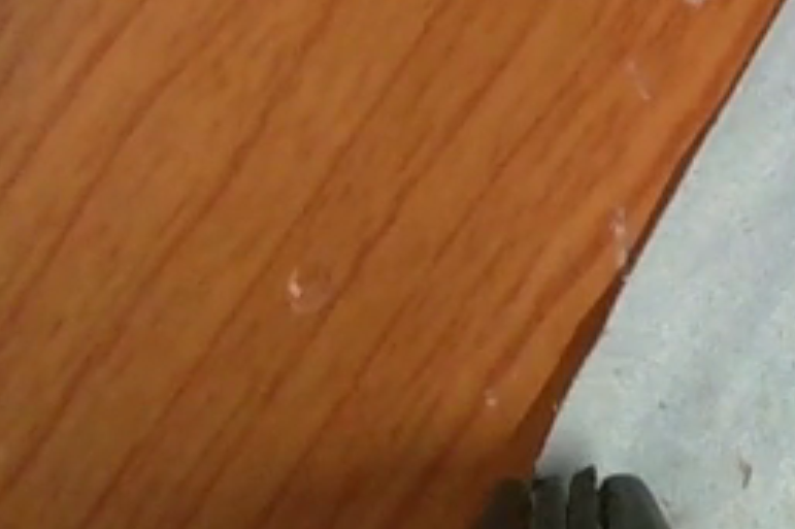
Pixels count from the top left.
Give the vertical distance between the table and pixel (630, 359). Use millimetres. 0 mm
